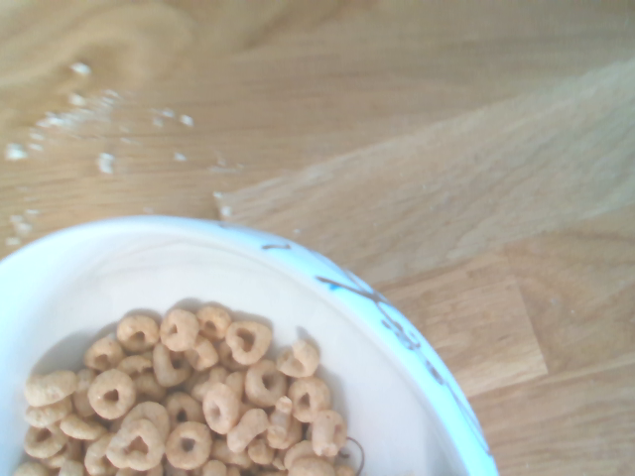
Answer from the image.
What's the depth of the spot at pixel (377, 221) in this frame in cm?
22.8 centimeters

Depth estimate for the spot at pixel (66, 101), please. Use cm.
24.2 centimeters

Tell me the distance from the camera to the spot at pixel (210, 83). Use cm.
23.7 centimeters

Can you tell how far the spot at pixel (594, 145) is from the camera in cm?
22.2 centimeters

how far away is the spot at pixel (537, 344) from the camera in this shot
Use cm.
22.1 centimeters

